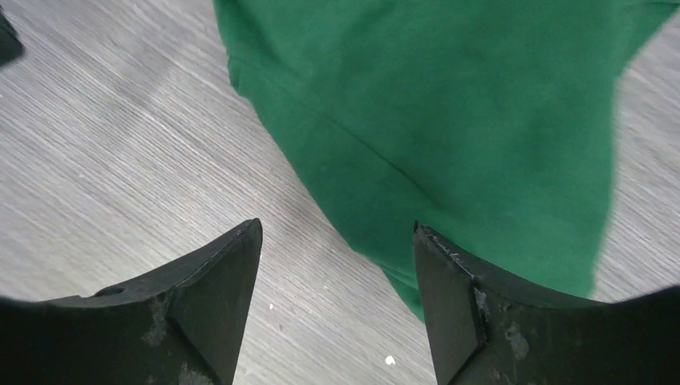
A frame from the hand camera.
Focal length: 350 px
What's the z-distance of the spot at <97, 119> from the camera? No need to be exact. 21 cm, roughly.
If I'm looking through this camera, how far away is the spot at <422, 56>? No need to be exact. The spot at <422, 56> sits about 15 cm away.
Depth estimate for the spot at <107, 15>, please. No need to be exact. Close to 20 cm.
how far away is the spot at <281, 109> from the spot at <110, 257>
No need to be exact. It's about 15 cm.
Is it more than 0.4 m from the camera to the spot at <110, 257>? No.
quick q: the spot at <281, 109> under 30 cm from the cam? Yes.
